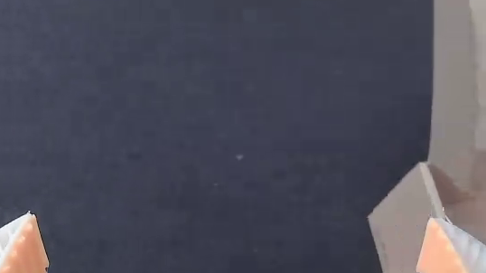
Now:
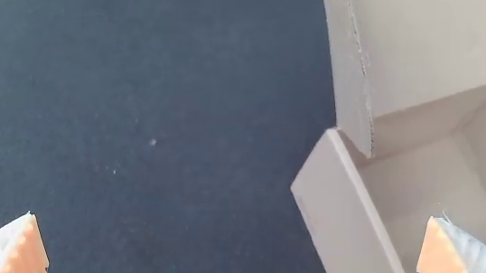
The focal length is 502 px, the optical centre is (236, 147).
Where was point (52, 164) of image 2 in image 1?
[130, 165]
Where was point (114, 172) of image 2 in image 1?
[194, 180]
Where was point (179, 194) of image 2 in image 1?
[258, 211]
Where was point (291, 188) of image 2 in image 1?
[368, 218]
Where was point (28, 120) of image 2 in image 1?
[108, 117]
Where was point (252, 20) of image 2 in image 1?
[342, 47]
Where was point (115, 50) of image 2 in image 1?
[204, 58]
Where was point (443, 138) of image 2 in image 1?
out of view
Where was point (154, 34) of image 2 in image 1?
[246, 49]
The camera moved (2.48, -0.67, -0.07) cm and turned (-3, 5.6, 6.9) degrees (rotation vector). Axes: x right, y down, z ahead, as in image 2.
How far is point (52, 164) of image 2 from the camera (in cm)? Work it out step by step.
Match in image 1: (130, 165)
Lens distortion: too large to triangulate
Depth: about 33.2 cm
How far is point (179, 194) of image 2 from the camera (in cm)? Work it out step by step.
Match in image 1: (258, 211)
Lens distortion: small
Corrected for the turn = (258, 211) rotated by (3, -5.6, -6.9) degrees = (215, 184)
Parallax in x = 215 - 179 = 36 px
Pixels from centre = 215 - 236 = -21 px
Depth = (focal length * move right - pixels from centre * move ahead) / parallax = (502 * 2.48 - (-21) * (-0.07)) / 36 = (1244.96 - 1.47) / 36 = 1243.49 / 36 = 34.5 cm
